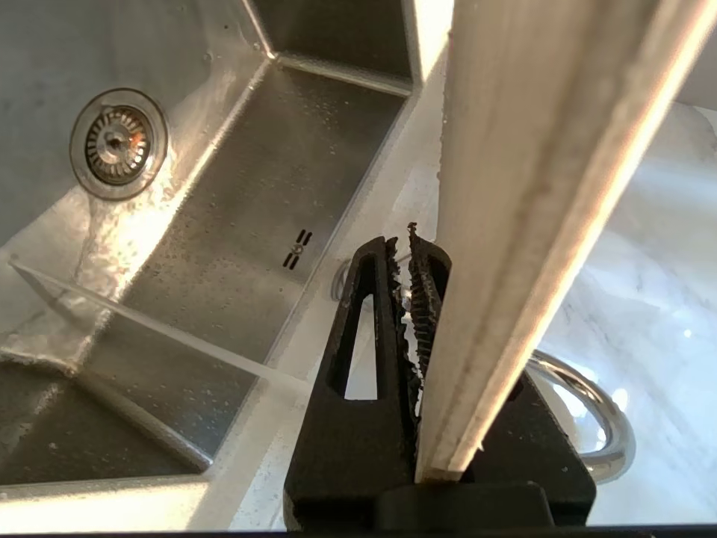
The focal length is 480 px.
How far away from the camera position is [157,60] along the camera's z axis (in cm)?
49.3

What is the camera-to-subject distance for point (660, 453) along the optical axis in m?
0.502

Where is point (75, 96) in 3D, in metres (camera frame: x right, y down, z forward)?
(-0.257, -0.157, 0.431)

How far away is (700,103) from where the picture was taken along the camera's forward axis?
0.638 metres

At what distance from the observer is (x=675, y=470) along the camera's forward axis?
49.4cm

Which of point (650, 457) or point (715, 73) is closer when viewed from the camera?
point (650, 457)

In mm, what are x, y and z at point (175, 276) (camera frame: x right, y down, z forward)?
(-214, 9, 557)

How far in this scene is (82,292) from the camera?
1.607 ft

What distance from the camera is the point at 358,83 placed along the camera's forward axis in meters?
0.614

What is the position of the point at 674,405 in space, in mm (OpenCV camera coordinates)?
(344, 149, 516)

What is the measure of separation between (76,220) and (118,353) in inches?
6.14

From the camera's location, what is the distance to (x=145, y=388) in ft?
1.706

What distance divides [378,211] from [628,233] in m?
0.314

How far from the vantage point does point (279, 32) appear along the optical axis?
598 millimetres

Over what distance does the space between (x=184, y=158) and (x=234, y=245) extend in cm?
12.2

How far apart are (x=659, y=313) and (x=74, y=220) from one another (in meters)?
0.646

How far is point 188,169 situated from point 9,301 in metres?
0.236

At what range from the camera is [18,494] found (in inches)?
10.70

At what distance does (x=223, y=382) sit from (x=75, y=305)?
7.00 inches

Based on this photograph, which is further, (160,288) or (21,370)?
(160,288)

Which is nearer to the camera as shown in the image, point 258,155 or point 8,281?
point 8,281
